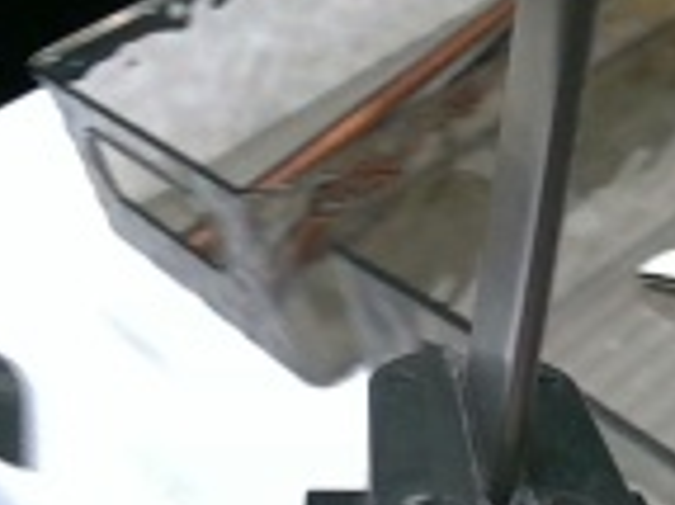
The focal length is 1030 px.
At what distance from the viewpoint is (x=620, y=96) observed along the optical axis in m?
0.312

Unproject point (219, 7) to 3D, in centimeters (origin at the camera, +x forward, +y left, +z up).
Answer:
(42.8, 4.7, 9.8)

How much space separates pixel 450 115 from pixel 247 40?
160 millimetres

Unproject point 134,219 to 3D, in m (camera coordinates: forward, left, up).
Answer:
(0.384, 0.075, 0.011)

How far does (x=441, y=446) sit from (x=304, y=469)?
0.221 meters

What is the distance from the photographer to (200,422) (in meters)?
0.329

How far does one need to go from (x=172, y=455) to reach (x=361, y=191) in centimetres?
10.3

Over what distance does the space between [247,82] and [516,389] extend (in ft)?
1.235

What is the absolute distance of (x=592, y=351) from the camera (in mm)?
312

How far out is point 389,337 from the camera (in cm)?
26.0

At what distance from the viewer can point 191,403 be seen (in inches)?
13.27

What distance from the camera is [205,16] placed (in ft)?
1.394

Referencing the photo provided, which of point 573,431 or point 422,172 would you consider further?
point 422,172

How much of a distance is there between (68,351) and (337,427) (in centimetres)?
11.5

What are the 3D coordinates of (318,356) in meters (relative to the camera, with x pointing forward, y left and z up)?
(0.322, 0.006, -0.033)

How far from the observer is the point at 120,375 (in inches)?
14.04

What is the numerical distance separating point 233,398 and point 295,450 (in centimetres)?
3.4

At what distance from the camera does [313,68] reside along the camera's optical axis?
1.526 feet

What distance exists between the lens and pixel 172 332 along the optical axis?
36.7 cm
